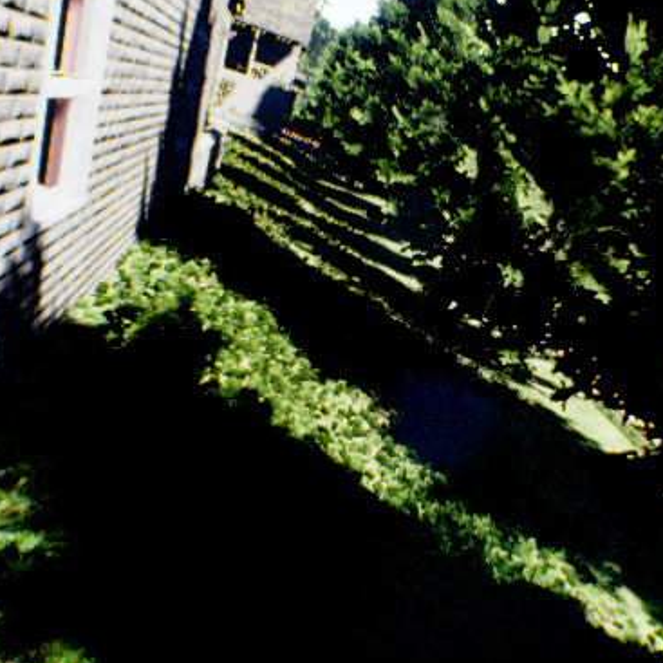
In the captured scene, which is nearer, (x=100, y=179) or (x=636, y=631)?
(x=636, y=631)

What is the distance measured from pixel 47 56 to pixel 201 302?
231 centimetres

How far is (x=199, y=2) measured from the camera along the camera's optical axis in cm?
719

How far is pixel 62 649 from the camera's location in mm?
2317

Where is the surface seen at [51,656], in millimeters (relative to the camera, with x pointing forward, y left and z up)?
(2254, 944, -1131)

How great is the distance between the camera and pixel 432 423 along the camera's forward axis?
589 cm

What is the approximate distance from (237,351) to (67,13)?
9.40 feet

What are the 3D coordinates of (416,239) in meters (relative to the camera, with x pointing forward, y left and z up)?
(15.35, -2.39, 2.50)

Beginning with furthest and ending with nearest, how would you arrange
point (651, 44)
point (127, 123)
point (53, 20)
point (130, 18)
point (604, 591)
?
point (651, 44) > point (127, 123) > point (130, 18) > point (604, 591) > point (53, 20)

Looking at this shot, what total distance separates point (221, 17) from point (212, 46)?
667mm

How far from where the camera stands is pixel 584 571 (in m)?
4.24

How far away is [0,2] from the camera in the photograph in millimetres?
2521

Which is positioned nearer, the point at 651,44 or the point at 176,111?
the point at 176,111

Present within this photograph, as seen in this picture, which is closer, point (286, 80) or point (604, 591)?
point (604, 591)

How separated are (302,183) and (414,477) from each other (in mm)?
23061

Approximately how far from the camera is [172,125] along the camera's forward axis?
7.40 metres

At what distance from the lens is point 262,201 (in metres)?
16.9

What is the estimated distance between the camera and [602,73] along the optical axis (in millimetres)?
9063

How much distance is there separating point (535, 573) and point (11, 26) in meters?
4.31

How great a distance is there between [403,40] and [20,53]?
22.4m

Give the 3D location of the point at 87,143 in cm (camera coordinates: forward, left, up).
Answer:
(418, 159, 128)

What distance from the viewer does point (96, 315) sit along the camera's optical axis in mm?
4807

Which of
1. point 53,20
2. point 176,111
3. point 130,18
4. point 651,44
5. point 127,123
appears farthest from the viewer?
point 651,44
